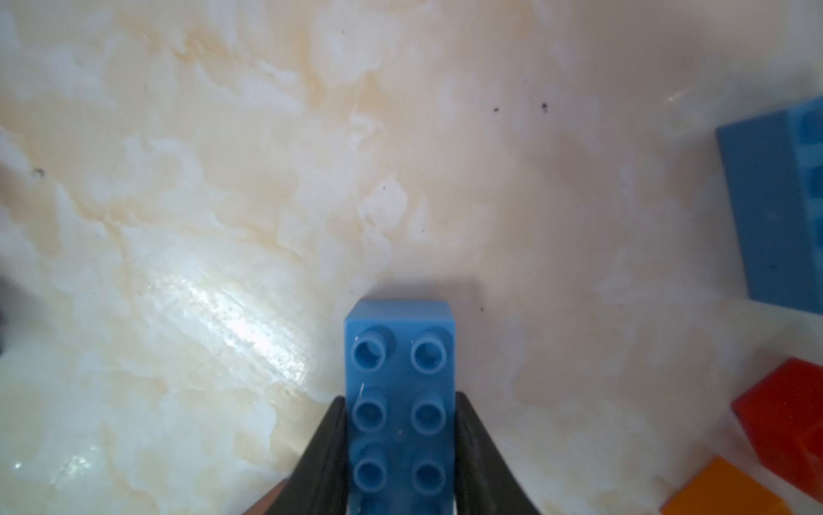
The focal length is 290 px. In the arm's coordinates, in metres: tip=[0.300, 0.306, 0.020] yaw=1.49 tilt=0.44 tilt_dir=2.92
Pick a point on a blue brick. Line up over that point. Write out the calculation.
Blue brick: pixel (398, 333)
Spot straight below the gripper: (404, 414)
Error right in the picture: about -0.002 m
Error up in the picture: about 0.029 m
Picture right, in the arm's axes = (cos(yaw), sin(yaw)) = (cos(1.49), sin(1.49)) = (0.081, 0.997)
Picture up, in the arm's axes = (-sin(yaw), cos(yaw)) = (-0.997, 0.081)
Move = error right * picture right + error up * picture up = -0.002 * (0.081, 0.997) + 0.029 * (-0.997, 0.081) = (-0.029, 0.000) m
Target = tip + move = (0.300, 0.306) + (-0.029, 0.000) = (0.271, 0.306) m
Distance to move = sqrt((-0.029)^2 + 0.000^2) = 0.029 m
Lined up before moving (within 0.02 m)? 0.029 >= 0.02, so no
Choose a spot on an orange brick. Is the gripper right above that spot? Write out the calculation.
Orange brick: pixel (721, 492)
Spot straight below the gripper: (404, 414)
Error right in the picture: about 0.120 m
Error up in the picture: about -0.033 m
Picture right, in the arm's axes = (cos(yaw), sin(yaw)) = (cos(1.49), sin(1.49)) = (0.081, 0.997)
Picture up, in the arm's axes = (-sin(yaw), cos(yaw)) = (-0.997, 0.081)
Move = error right * picture right + error up * picture up = 0.120 * (0.081, 0.997) + (-0.033) * (-0.997, 0.081) = (0.043, 0.117) m
Target = tip + move = (0.300, 0.306) + (0.043, 0.117) = (0.343, 0.423) m
Distance to move = sqrt(0.043^2 + 0.117^2) = 0.125 m
Lined up (within 0.02 m)? 0.125 >= 0.02, so no
